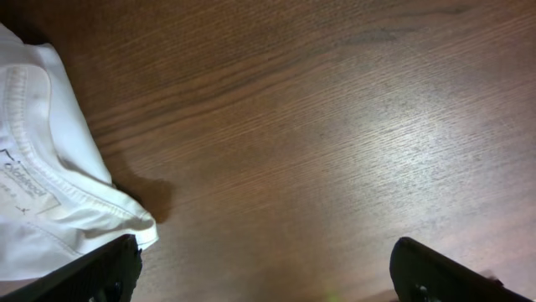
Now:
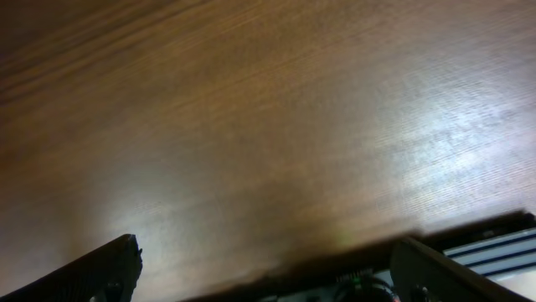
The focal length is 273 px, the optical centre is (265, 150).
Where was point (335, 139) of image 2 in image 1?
[331, 231]
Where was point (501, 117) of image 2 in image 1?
[478, 207]
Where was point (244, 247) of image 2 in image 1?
out of view
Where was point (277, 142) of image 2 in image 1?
[275, 235]
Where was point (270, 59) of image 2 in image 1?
[269, 164]
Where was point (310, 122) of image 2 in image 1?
[307, 218]
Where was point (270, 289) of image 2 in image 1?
out of view
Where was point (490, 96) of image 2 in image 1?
[470, 192]
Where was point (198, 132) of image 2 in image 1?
[193, 229]
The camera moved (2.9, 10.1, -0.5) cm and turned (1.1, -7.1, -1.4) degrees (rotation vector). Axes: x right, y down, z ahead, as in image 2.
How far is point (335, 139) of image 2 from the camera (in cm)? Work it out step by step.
Match in image 1: (331, 231)
Lens distortion: small
With the camera's turn undone = (331, 231) rotated by (-1.1, 7.1, 1.4) degrees = (366, 242)
Shift in y = 242 - 139 = 103 px
Pixels from centre = 242 - 150 = 92 px
Depth = (focal length * move down - pixels from centre * move ahead) / shift = (273 * 10.1 - 92 * (-0.5)) / 103 = (2757.3 - (-46)) / 103 = 2803.3 / 103 = 27.2 cm
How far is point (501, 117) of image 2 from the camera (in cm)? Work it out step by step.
Match in image 1: (478, 207)
Lens distortion: small
With the camera's turn undone = (478, 207) rotated by (-1.1, 7.1, 1.4) degrees = (538, 226)
Shift in y = 226 - 117 = 109 px
Pixels from centre = 226 - 150 = 76 px
Depth = (focal length * move down - pixels from centre * move ahead) / shift = (273 * 10.1 - 76 * (-0.5)) / 109 = (2757.3 - (-38)) / 109 = 2795.3 / 109 = 25.6 cm
